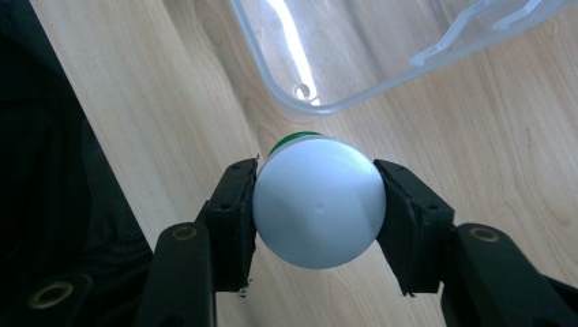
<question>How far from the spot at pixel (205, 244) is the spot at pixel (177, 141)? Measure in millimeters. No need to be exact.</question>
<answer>My estimate is 213 mm.</answer>
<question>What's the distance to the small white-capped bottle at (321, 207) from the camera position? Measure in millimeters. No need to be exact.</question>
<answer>Around 82 mm.</answer>
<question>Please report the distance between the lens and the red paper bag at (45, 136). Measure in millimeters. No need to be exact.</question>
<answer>The camera can't see the red paper bag from here.</answer>
